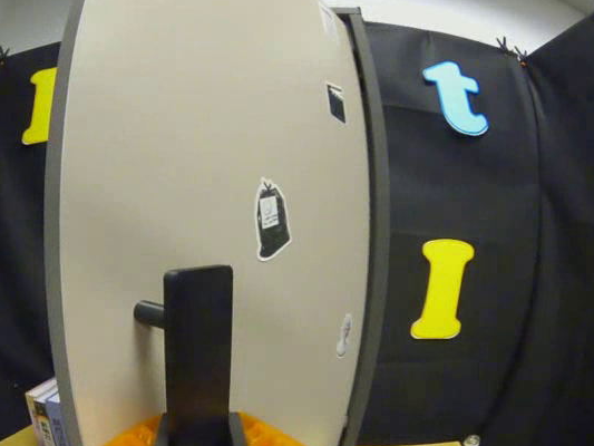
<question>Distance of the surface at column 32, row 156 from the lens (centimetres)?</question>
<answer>Approximately 83.4 cm.</answer>
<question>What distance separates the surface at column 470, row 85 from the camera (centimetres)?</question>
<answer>About 90.1 cm.</answer>
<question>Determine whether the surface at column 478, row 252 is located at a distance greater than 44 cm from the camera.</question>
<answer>Yes.</answer>
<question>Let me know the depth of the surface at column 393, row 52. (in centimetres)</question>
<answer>Maybe 91.8 cm.</answer>
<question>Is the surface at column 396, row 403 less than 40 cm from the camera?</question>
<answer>No.</answer>
